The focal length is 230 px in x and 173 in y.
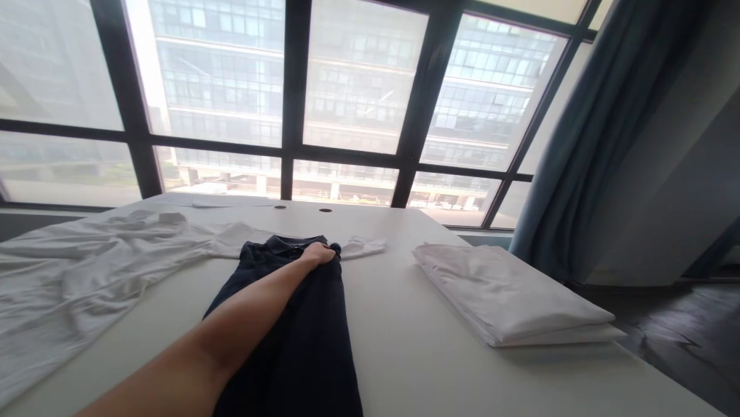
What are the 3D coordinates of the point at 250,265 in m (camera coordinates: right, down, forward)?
(-0.252, 0.158, 0.471)

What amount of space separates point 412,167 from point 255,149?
1.02 metres

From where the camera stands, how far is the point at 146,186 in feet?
4.50

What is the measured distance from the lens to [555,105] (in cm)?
178.7

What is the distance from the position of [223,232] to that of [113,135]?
1.33m

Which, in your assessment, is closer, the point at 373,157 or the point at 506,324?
the point at 506,324

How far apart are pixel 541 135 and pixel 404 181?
116.5 cm

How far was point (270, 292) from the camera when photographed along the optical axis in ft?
1.00

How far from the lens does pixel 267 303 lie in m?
0.29

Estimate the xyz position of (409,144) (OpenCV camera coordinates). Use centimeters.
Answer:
(25.1, -55.1, 155.3)

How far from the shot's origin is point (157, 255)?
0.49 metres

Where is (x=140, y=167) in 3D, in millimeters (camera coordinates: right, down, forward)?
(-1326, -318, 1305)

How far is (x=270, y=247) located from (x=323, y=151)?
1171 mm

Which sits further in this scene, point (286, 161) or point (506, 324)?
point (286, 161)

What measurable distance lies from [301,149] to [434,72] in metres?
1.01

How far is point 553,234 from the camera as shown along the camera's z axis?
1.84 meters

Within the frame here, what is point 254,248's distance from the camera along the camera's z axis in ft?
1.85

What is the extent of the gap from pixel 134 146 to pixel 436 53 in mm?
1878

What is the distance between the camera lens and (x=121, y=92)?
1.15 meters

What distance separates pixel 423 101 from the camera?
1.50 metres
